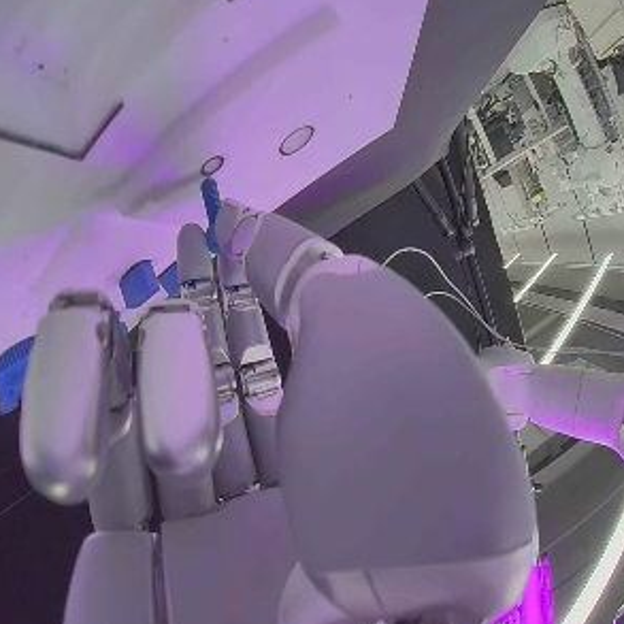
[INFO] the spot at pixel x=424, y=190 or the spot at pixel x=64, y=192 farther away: the spot at pixel x=424, y=190
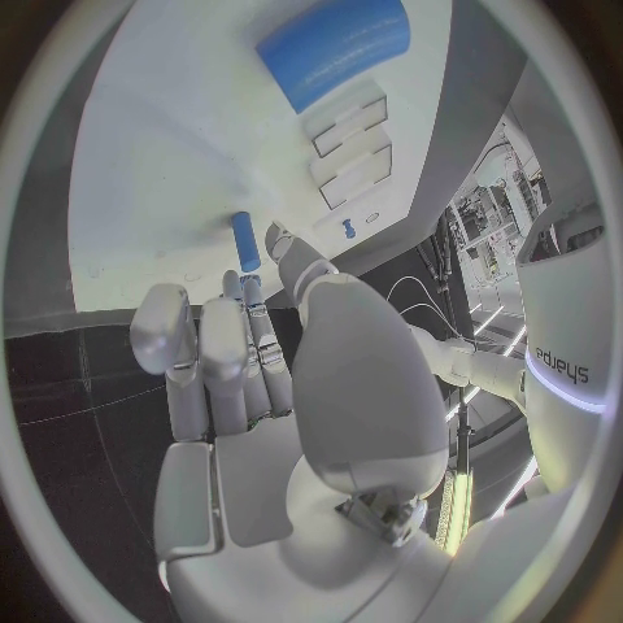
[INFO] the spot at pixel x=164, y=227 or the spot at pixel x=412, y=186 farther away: the spot at pixel x=412, y=186
